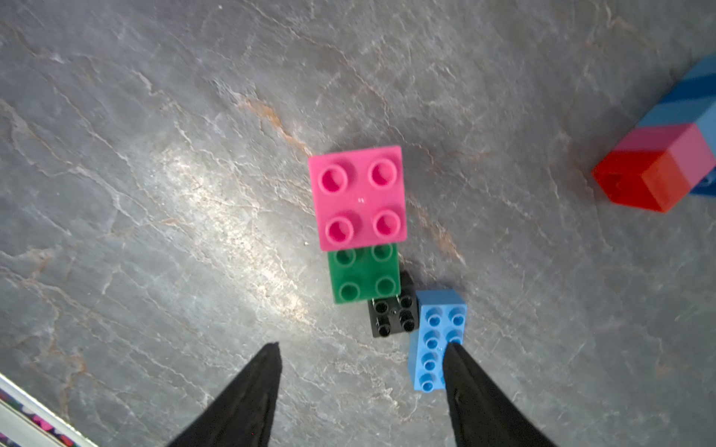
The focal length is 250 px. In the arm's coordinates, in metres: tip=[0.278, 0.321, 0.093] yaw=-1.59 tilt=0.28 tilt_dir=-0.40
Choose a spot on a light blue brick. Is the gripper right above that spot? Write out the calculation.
Light blue brick: pixel (443, 308)
Where the gripper would land: (349, 270)
Gap right in the image ≈ 0.061 m
Gap up in the image ≈ -0.019 m
Image right, in the arm's axes = (cos(yaw), sin(yaw)) = (cos(-1.59), sin(-1.59)) = (-0.019, -1.000)
Image up, in the arm's axes = (-sin(yaw), cos(yaw)) = (1.000, -0.019)
Move = gap right * image right + gap up * image up = 0.061 * (-0.019, -1.000) + (-0.019) * (1.000, -0.019) = (-0.020, -0.061) m
Goal = tip + move = (0.278, 0.321) + (-0.020, -0.061) = (0.258, 0.260) m
Distance to move = sqrt((-0.020)^2 + (-0.061)^2) = 0.064 m
Lined up (within 0.02 m)? 0.064 >= 0.02, so no
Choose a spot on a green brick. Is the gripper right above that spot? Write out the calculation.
Green brick: pixel (364, 269)
Where the gripper would land: (349, 270)
Gap right in the image ≈ 0.003 m
Gap up in the image ≈ 0.026 m
Image right, in the arm's axes = (cos(yaw), sin(yaw)) = (cos(-1.59), sin(-1.59)) = (-0.019, -1.000)
Image up, in the arm's axes = (-sin(yaw), cos(yaw)) = (1.000, -0.019)
Move = gap right * image right + gap up * image up = 0.003 * (-0.019, -1.000) + 0.026 * (1.000, -0.019) = (0.026, -0.003) m
Goal = tip + move = (0.278, 0.321) + (0.026, -0.003) = (0.304, 0.318) m
Distance to move = sqrt(0.026^2 + (-0.003)^2) = 0.026 m
Lined up (within 0.02 m)? 0.026 >= 0.02, so no
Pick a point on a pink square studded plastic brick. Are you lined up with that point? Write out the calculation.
Pink square studded plastic brick: pixel (356, 179)
Where the gripper would land: (349, 270)
Gap right in the image ≈ -0.002 m
Gap up in the image ≈ 0.064 m
Image right, in the arm's axes = (cos(yaw), sin(yaw)) = (cos(-1.59), sin(-1.59)) = (-0.019, -1.000)
Image up, in the arm's axes = (-sin(yaw), cos(yaw)) = (1.000, -0.019)
Move = gap right * image right + gap up * image up = -0.002 * (-0.019, -1.000) + 0.064 * (1.000, -0.019) = (0.064, 0.001) m
Goal = tip + move = (0.278, 0.321) + (0.064, 0.001) = (0.342, 0.322) m
Distance to move = sqrt(0.064^2 + 0.001^2) = 0.064 m
Lined up (within 0.02 m)? 0.064 >= 0.02, so no
